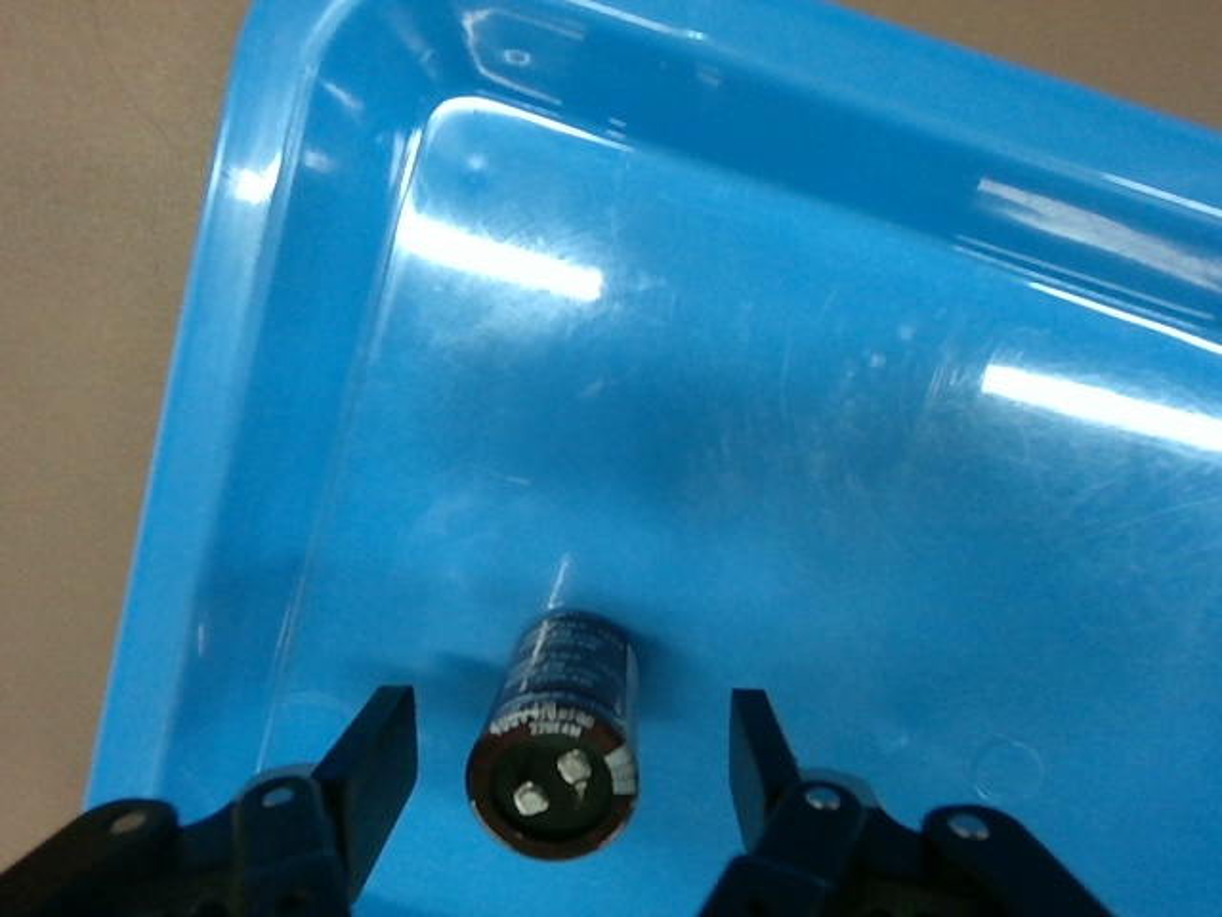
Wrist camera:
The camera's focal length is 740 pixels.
**Question:** Check whether the capacitor measures more than 12 mm from side to side. Answer yes or no.
**Answer:** yes

**Question:** What distance separates the capacitor from the camera?
**Answer:** approximately 126 mm

**Question:** Quick question, how long is the capacitor?
**Answer:** approximately 51 mm

